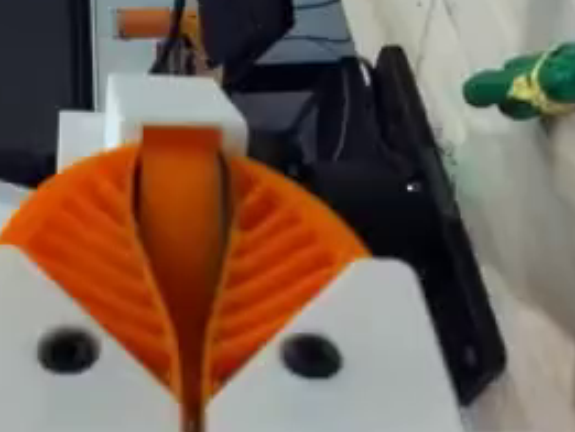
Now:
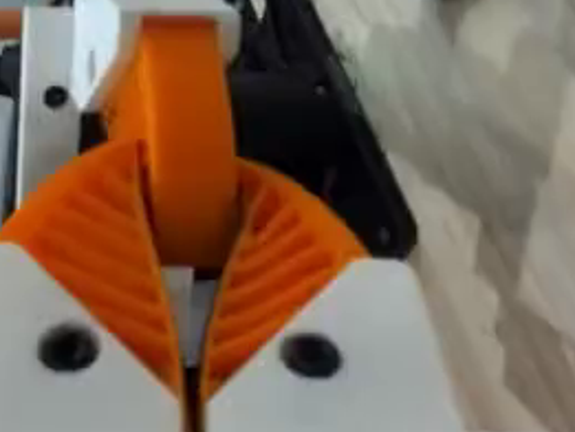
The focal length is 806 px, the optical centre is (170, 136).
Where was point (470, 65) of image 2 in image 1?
[568, 195]
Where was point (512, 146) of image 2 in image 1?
out of view
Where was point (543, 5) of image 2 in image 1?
out of view
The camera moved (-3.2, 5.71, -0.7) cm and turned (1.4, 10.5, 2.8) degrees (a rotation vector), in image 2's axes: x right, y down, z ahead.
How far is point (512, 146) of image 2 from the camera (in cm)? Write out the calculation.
Match in image 1: out of view, so can't triangulate
Depth ≈ 32.3 cm
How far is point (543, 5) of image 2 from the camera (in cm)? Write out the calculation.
Match in image 1: out of view, so can't triangulate
Depth ≈ 29.6 cm
